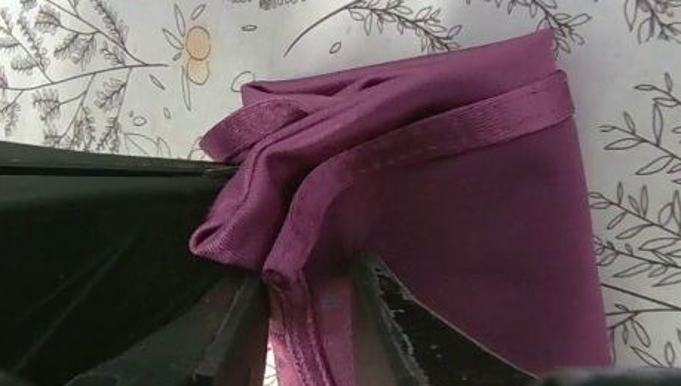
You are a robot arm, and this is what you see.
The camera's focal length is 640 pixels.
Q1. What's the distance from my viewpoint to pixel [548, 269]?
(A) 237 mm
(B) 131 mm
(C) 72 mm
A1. B

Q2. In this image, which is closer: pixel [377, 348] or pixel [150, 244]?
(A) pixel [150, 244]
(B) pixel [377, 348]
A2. B

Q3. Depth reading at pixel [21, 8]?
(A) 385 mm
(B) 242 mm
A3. B

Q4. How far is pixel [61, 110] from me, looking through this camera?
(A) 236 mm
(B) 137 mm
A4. A

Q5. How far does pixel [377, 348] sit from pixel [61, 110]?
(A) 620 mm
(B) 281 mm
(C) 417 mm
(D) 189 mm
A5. D

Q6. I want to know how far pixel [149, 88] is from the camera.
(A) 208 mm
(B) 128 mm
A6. A

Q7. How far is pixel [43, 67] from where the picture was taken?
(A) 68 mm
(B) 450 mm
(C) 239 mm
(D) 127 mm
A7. C

